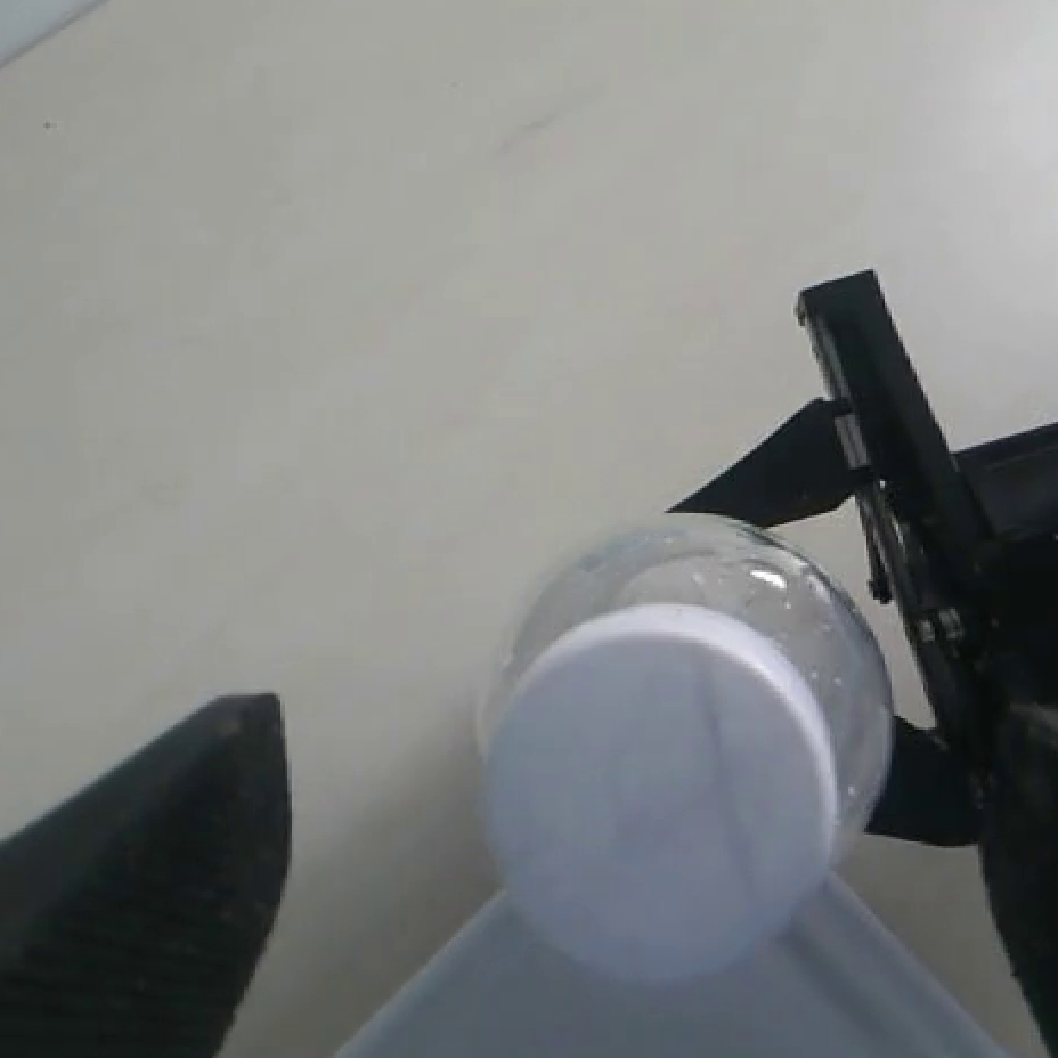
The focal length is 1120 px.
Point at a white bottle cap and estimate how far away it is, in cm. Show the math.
Location: (662, 792)
Edge pixels: (662, 605), (662, 979)
Span in pixels = 979 − 605 = 374 px
Real span ≈ 3.6 cm
Distance = focal length × real span ÷ span in pixels = 1120 × 3.6 ÷ 374 = 10.8 cm
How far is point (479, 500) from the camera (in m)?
0.35
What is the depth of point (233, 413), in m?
0.35
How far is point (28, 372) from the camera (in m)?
0.34
